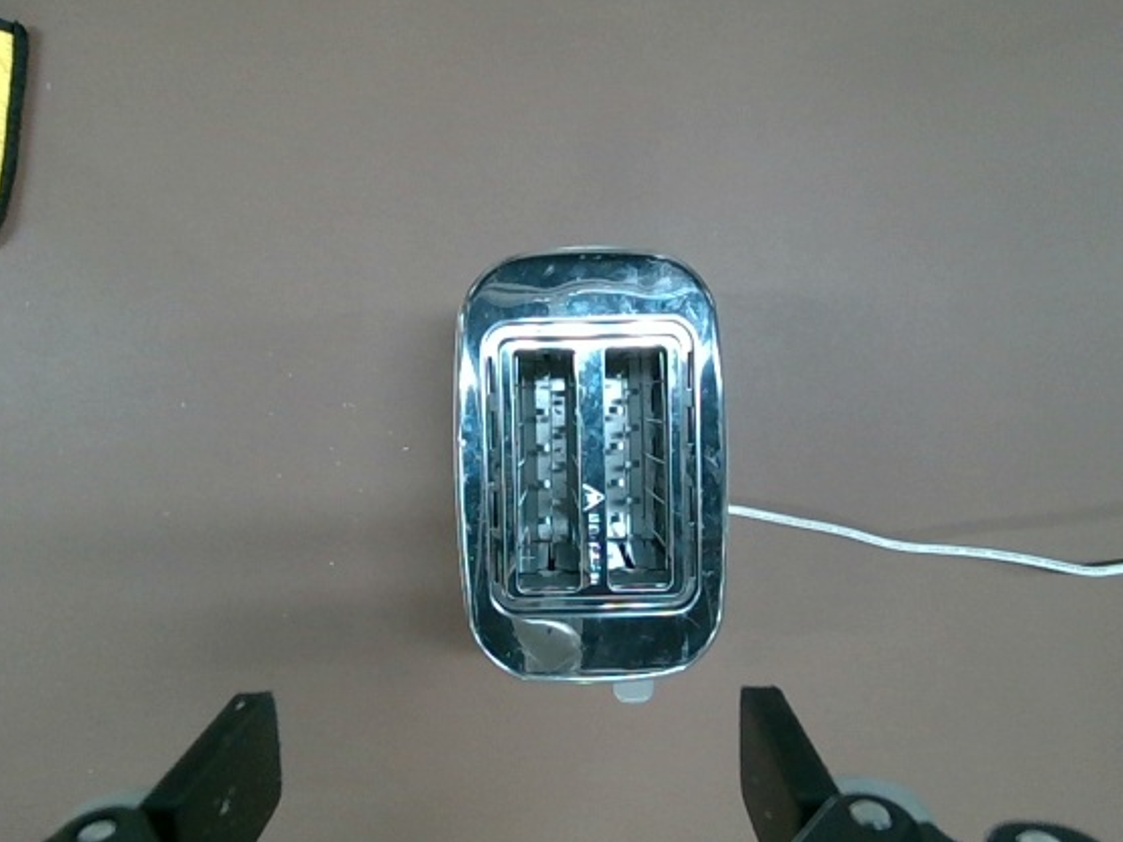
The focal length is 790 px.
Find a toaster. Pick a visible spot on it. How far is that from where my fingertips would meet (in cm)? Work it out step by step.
Where the fingertips would meet: at (510, 703), depth ≈ 16.4 cm
Toaster: at (591, 466), depth ≈ 45.4 cm
Forward = object depth - fingertip depth = 45.4 - 16.4 = 29.0 cm
Right of the fingertips ≈ 2.8 cm
Down from the fingertips ≈ -3.2 cm
Total distance = √(forward² + right² + down²) = √(29.0² + 2.8² + (-3.2)²) = 29.3 cm
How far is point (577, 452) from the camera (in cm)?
46.5
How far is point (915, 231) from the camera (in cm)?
62.2
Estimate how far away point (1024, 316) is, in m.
0.62
